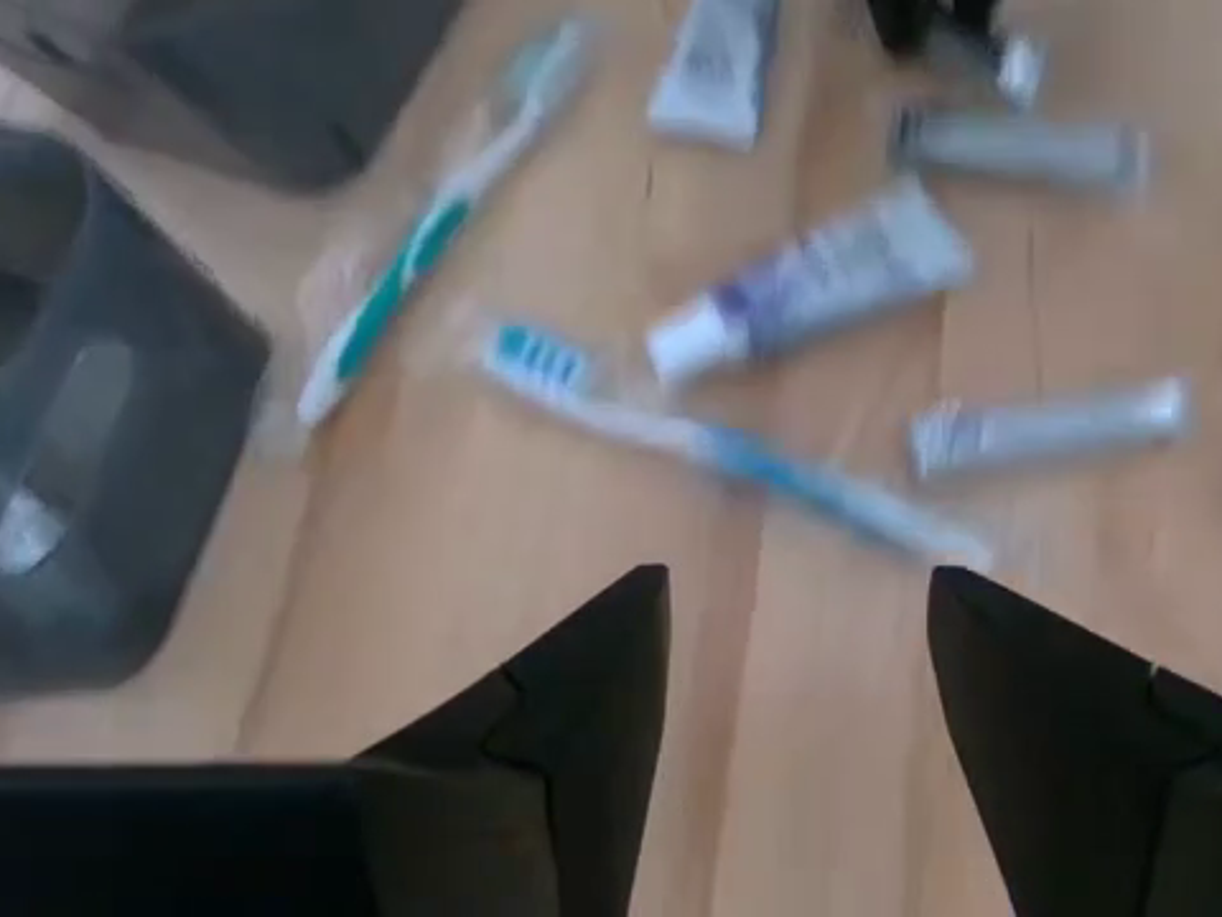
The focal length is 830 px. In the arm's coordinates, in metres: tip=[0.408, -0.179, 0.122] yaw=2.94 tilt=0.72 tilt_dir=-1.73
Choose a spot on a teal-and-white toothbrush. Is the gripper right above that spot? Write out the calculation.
Teal-and-white toothbrush: pixel (546, 75)
Spot straight below the gripper: (786, 702)
Offset right in the picture ≈ -0.075 m
Offset up in the picture ≈ 0.202 m
Picture right, in the arm's axes = (cos(yaw), sin(yaw)) = (cos(2.94), sin(2.94)) = (-0.980, 0.200)
Picture up, in the arm's axes = (-sin(yaw), cos(yaw)) = (-0.200, -0.980)
Move = offset right × picture right + offset up × picture up = -0.075 × (-0.980, 0.200) + 0.202 × (-0.200, -0.980) = (0.033, -0.213) m
Goal = tip + move = (0.408, -0.179) + (0.033, -0.213) = (0.441, -0.392) m
Length of the move = √(0.033² + (-0.213)²) = 0.216 m
Lined up (within 0.02 m)? 0.216 ≥ 0.02, so no
